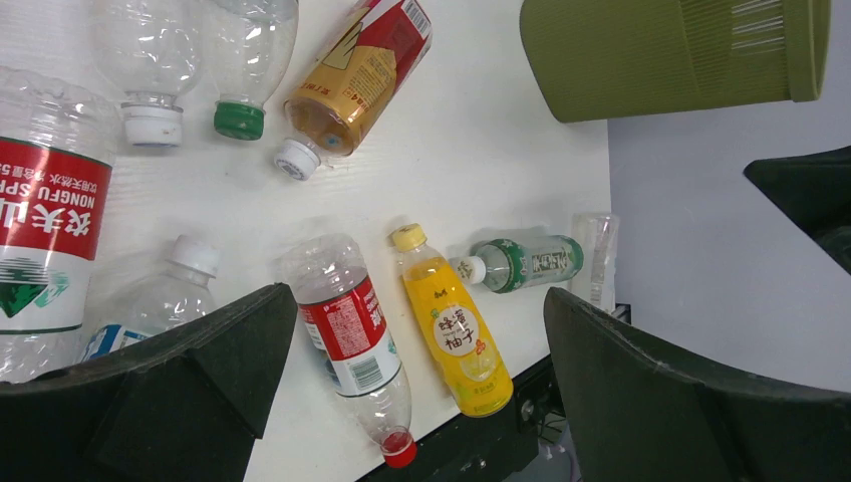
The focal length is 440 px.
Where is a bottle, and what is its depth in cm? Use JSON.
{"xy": [459, 340], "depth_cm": 43.6}
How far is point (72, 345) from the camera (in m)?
0.226
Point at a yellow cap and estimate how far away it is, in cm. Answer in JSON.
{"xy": [408, 236], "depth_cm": 42.0}
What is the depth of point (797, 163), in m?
0.320
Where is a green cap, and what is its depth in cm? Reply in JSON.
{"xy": [238, 121], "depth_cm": 29.2}
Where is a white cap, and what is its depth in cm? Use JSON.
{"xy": [196, 255], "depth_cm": 27.2}
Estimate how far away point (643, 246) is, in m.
0.843
